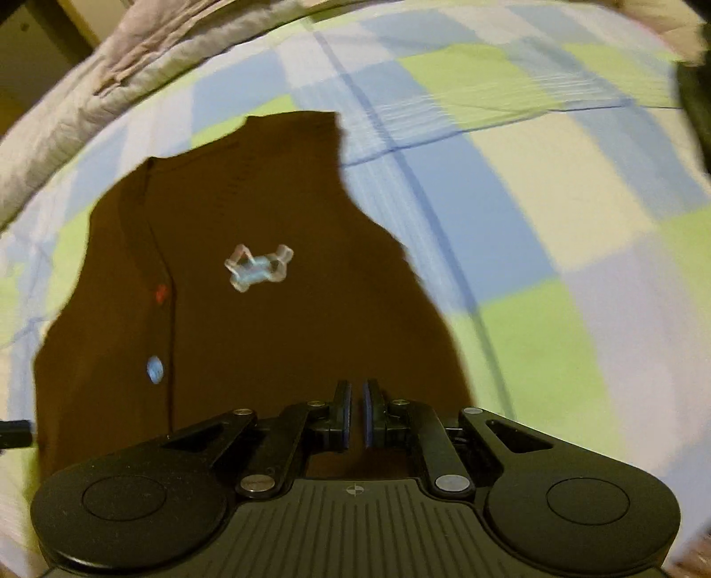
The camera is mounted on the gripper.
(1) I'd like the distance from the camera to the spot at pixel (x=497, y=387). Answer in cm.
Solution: 22.5 centimeters
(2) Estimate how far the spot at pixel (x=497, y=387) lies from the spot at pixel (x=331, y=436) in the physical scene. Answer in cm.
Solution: 17.5 centimeters
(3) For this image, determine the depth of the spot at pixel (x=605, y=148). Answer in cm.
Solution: 27.3 centimeters
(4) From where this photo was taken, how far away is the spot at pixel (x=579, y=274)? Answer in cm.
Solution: 23.9 centimeters
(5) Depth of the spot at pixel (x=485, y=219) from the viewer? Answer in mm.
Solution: 271 millimeters
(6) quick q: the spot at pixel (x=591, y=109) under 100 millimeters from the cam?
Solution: nope
